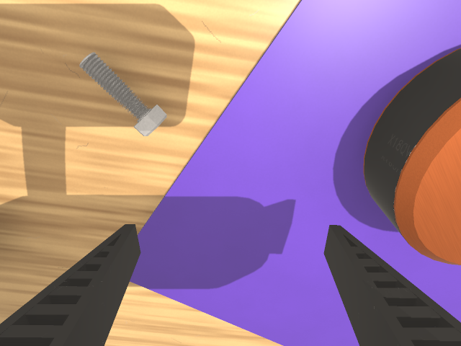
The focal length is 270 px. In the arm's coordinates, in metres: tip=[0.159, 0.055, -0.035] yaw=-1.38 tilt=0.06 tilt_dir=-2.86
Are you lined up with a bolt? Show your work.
Bolt: pixel (123, 94)
Spot straight below the gripper: (231, 198)
Error right in the image ≈ -0.041 m
Error up in the image ≈ 0.053 m
Image right, in the arm's axes = (cos(yaw), sin(yaw)) = (cos(-1.38), sin(-1.38)) = (0.190, -0.982)
Image up, in the arm's axes = (-sin(yaw), cos(yaw)) = (0.982, 0.190)
Move = error right * image right + error up * image up = -0.041 * (0.190, -0.982) + 0.053 * (0.982, 0.190) = (0.044, 0.050) m
Target = tip + move = (0.159, 0.055) + (0.044, 0.050) = (0.203, 0.105) m
Distance to move = sqrt(0.044^2 + 0.050^2) = 0.067 m
Lined up (within 0.02 m)? 0.067 >= 0.02, so no
